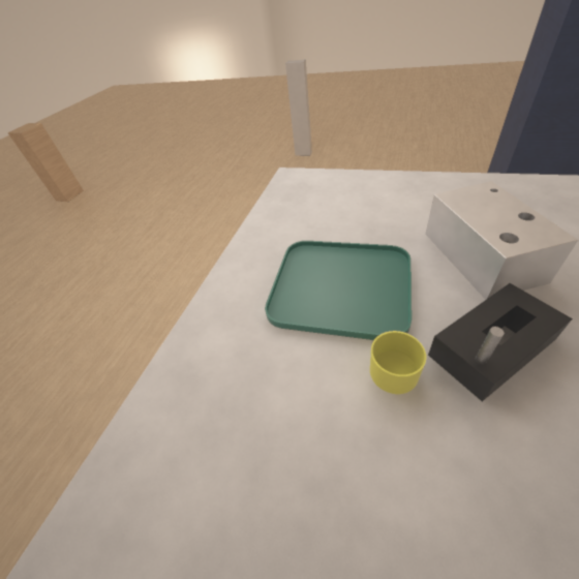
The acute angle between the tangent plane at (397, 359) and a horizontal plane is 0 degrees.
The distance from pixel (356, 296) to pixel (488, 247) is 14.7cm.
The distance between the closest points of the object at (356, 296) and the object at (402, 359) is 1.2cm.
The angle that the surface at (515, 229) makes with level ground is 2 degrees.
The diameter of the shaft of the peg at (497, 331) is 0.9cm.
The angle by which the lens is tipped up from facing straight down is 45 degrees.
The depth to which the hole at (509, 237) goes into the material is 1.1cm.
